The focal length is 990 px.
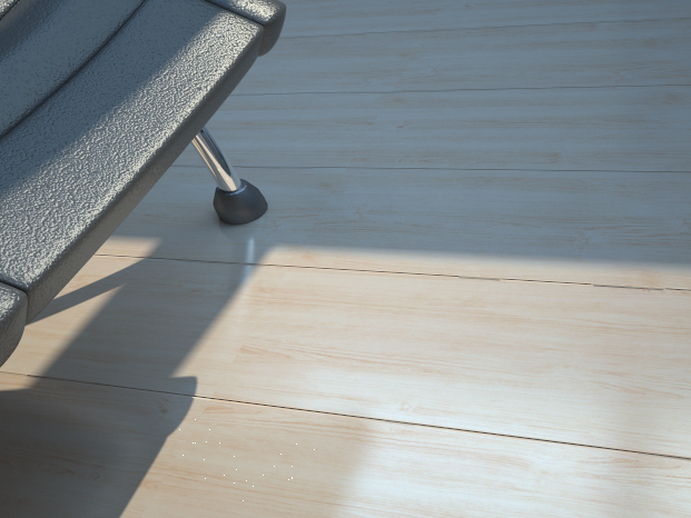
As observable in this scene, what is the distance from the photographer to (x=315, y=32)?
1.95 m

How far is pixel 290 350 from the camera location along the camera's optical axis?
3.77ft

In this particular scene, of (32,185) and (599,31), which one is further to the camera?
(599,31)

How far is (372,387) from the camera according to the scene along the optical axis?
1.08 m

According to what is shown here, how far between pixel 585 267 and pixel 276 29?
46 centimetres

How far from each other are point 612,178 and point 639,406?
16.8 inches

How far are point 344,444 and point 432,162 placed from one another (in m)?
0.56

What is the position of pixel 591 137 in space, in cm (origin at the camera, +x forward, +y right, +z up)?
(143, 35, 17)

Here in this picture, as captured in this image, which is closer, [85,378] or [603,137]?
[85,378]

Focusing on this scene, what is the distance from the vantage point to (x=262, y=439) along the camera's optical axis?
3.41 feet

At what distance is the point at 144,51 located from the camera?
997 mm

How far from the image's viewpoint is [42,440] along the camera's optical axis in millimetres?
1091

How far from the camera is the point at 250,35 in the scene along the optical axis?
1.05 meters

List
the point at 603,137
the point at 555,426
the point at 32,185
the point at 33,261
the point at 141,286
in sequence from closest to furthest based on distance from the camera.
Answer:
the point at 33,261
the point at 32,185
the point at 555,426
the point at 141,286
the point at 603,137

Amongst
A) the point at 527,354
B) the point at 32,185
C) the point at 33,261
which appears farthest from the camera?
the point at 527,354

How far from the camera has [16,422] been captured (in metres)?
1.12

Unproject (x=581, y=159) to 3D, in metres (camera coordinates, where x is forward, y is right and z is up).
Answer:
(1.39, 0.32, 0.14)

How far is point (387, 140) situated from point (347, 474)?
2.22 ft

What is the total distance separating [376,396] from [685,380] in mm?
308

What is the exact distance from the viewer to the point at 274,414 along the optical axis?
1.07 meters

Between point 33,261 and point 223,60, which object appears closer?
point 33,261

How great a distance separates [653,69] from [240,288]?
0.76m

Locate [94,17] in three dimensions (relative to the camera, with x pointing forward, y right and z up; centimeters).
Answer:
(102, -27, 26)
